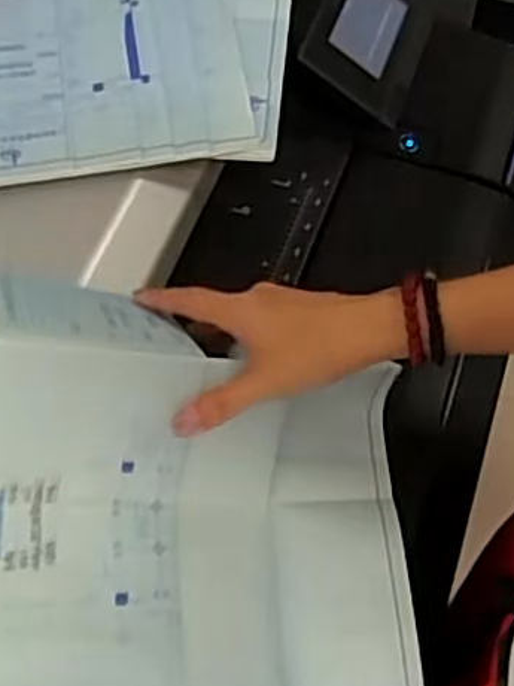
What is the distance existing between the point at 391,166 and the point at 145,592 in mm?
393

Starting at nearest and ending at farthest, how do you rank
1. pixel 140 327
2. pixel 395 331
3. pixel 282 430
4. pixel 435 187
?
pixel 395 331
pixel 140 327
pixel 282 430
pixel 435 187

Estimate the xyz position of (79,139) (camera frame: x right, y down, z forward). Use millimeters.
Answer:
(-124, -143, 646)

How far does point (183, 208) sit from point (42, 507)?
0.241 metres

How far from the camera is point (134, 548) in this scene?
1.839 feet

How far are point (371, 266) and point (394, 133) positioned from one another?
11.3cm

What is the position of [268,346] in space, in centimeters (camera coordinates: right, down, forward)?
(0.7, 0.2, 53.3)

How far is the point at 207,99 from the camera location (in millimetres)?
661

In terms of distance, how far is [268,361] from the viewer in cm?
53.2

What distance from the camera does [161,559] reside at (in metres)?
0.563

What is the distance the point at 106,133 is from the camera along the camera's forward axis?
64.9 centimetres

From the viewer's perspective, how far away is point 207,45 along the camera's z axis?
0.687 m

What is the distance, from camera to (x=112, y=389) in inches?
21.03

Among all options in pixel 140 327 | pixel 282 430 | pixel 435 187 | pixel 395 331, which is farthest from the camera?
pixel 435 187

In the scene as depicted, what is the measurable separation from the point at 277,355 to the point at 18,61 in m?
0.323

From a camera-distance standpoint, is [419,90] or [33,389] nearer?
[33,389]

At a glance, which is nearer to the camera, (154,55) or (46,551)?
(46,551)

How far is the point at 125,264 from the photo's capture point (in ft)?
2.222

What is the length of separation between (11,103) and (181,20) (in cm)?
14.7

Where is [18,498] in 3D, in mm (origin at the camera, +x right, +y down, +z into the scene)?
(-135, 88, 544)

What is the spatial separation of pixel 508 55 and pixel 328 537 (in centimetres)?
47.8

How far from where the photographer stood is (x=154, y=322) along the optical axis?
0.578 meters
